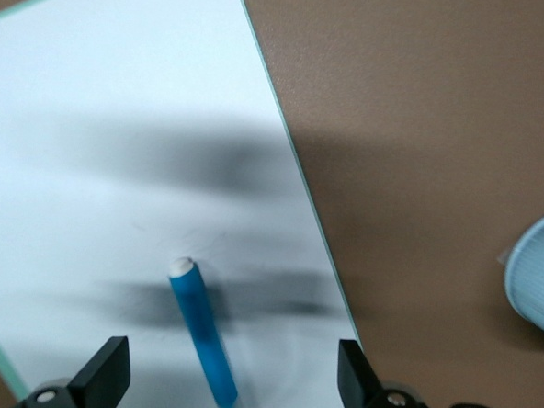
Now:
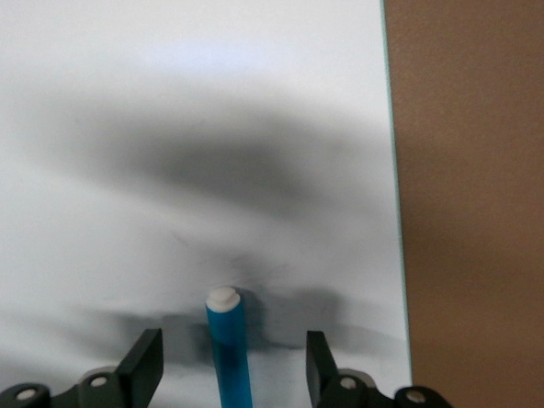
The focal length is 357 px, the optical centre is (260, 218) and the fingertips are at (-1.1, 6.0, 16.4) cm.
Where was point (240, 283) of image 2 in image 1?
[193, 253]
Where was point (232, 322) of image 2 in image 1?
[189, 282]
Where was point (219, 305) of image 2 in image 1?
[177, 271]
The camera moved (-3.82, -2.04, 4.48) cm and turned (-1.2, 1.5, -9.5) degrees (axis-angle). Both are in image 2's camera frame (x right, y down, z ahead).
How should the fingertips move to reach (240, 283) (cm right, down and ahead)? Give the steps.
Match in image 1: (193, 253)
Lens distortion: small
Without the rotation = (193, 253) rotated by (1.2, -1.5, 9.5) degrees = (179, 233)
Disparity in x = 179 - 240 = -61 px
Pixels from centre = 179 - 260 = -81 px
Depth = (focal length * move right - pixels from centre * move ahead) / disparity = (357 * (-3.82) - (-81) * 4.48) / (-61) = (-1363.74 - (-362.88)) / (-61) = -1000.86 / (-61) = 16.4 cm
Right of the camera = (x - centre x) * depth / focal length = (240 - 260) * 16.4 / 357 = -0.9 cm
Down from the camera = (y - centre y) * depth / focal length = (283 - 218) * 16.4 / 357 = 3.0 cm
Offset = (right, down, depth) - fingertips = (-0.9, 3.0, 16.4) - (-1.1, 6.0, 16.4) = (0.2, -3.0, 0.0) cm
Between the fingers? no
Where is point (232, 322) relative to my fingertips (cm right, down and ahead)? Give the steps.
Match in image 1: (189, 282)
Lens distortion: small
Without the rotation = (189, 282) rotated by (1.2, -1.5, 9.5) degrees = (170, 261)
Disparity in x = 170 - 232 = -62 px
Pixels from centre = 170 - 260 = -90 px
Depth = (focal length * move right - pixels from centre * move ahead) / disparity = (357 * (-3.82) - (-90) * 4.48) / (-62) = (-1363.74 - (-403.2)) / (-62) = -960.54 / (-62) = 15.5 cm
Right of the camera = (x - centre x) * depth / focal length = (232 - 260) * 15.5 / 357 = -1.2 cm
Down from the camera = (y - centre y) * depth / focal length = (322 - 218) * 15.5 / 357 = 4.5 cm
Offset = (right, down, depth) - fingertips = (-1.2, 4.5, 15.5) - (-1.1, 6.0, 16.4) = (-0.1, -1.5, -0.9) cm
Between the fingers? maybe
